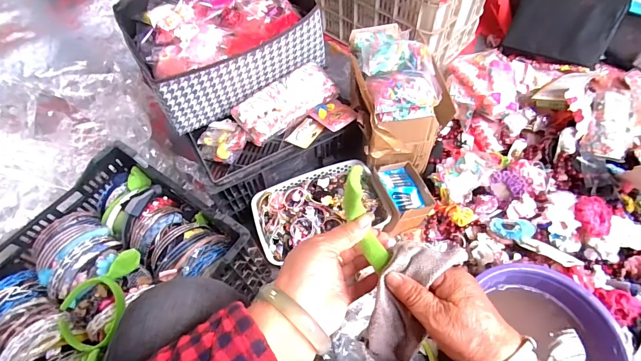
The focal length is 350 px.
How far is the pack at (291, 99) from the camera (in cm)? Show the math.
Edges: (242, 129), (326, 74)
Physical size: about 22.7 cm
Size in pixels = sqrt((326 - 242)^2 + (129 - 74)^2) = 100 px
Distance = focal length * physical size / size in pixels = 350 * 22.7 / 100 = 79.5 cm
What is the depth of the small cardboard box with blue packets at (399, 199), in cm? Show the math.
Edges: (397, 163), (411, 230)
Physical size: about 16.0 cm
Size in pixels = sqrt((411 - 397)^2 + (230 - 163)^2) = 68 px
Distance = focal length * physical size / size in pixels = 350 * 16.0 / 68 = 82.4 cm
